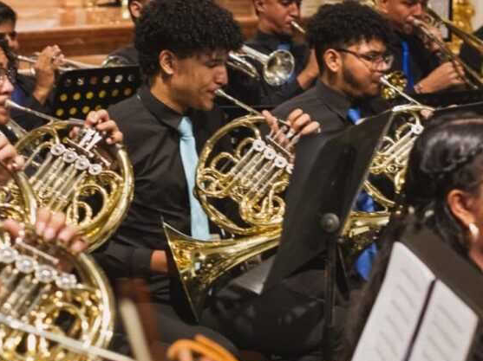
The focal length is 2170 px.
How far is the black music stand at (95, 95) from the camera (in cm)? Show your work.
Edge pixels: (53, 92), (140, 85)
Physical size ≈ 30.6 cm
Size in the image = √((140 − 53)² + (92 − 85)²) = 87 px
Depth = focal length × physical size ÷ size in the image = 2170 × 30.6 ÷ 87 = 763.2 cm
